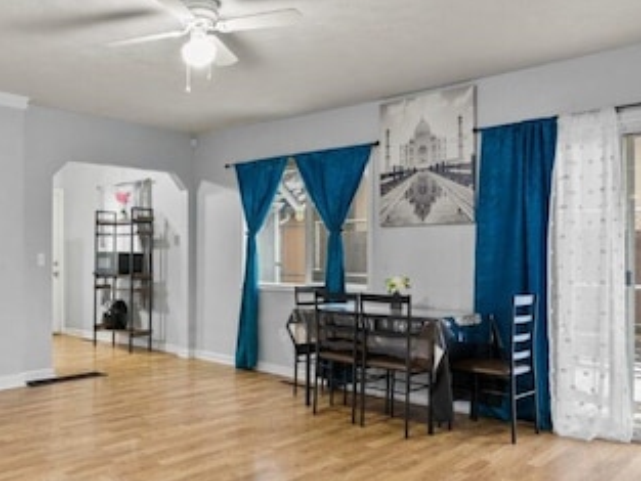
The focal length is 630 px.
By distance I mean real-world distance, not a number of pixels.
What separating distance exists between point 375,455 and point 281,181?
11.1 ft

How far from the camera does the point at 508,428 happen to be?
4.89 meters

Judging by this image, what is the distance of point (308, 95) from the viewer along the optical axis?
568 centimetres

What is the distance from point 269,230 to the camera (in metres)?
6.87

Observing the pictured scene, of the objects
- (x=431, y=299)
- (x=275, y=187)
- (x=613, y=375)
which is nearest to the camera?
(x=613, y=375)

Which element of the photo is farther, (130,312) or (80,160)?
(130,312)

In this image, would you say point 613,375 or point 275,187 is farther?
point 275,187

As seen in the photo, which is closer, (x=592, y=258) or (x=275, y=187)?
(x=592, y=258)

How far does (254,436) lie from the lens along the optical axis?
4.20 m

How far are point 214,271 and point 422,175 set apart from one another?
107 inches

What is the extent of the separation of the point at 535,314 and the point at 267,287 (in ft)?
8.86

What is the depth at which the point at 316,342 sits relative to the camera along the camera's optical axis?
5.16 metres

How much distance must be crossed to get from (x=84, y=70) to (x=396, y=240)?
9.83 ft

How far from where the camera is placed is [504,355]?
4958 millimetres

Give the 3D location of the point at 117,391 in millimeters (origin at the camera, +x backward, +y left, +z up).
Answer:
(-5295, 1795, -1345)

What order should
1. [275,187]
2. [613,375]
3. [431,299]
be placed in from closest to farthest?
[613,375] < [431,299] < [275,187]

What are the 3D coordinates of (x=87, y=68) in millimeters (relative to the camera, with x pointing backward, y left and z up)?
(-4590, 1779, 1313)

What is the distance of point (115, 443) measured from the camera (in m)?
3.87

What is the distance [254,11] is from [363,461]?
2721 millimetres

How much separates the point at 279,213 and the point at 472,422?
2.93m

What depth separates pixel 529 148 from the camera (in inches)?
200

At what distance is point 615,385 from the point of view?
4701mm

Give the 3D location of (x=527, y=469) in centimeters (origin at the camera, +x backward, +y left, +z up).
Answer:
(-394, -116, -134)
